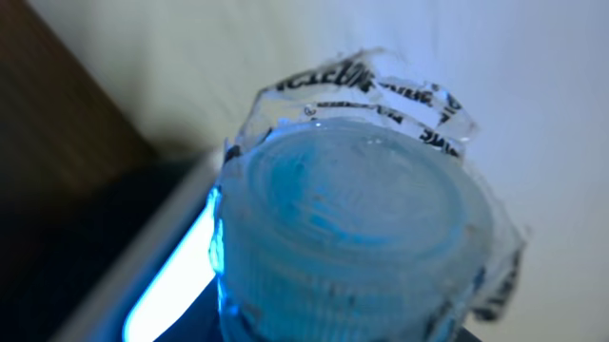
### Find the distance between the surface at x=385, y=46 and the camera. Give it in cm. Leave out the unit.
13.7

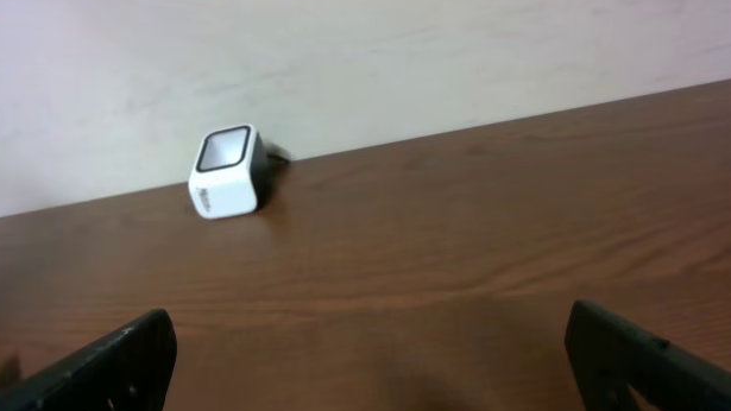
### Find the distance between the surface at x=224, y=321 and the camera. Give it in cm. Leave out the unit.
34.7

